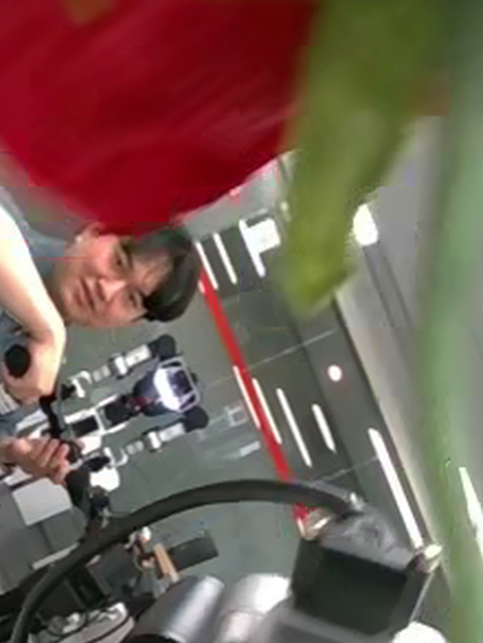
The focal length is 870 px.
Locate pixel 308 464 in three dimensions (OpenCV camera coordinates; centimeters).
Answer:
(45.9, 98.8, 595.9)

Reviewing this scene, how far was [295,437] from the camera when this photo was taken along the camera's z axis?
5971mm

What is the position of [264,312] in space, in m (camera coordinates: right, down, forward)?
(0.147, -0.044, 6.012)

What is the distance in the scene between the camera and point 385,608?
0.14m

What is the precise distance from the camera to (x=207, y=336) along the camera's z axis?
19.323 ft

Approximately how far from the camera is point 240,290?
598.6 centimetres

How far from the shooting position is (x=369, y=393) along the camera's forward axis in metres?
6.12

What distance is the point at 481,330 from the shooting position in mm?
4379

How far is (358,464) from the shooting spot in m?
6.04

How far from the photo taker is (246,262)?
5991mm

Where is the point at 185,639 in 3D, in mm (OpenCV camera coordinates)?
(-16, 98, 254)

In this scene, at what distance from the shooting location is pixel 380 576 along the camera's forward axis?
14.0 cm
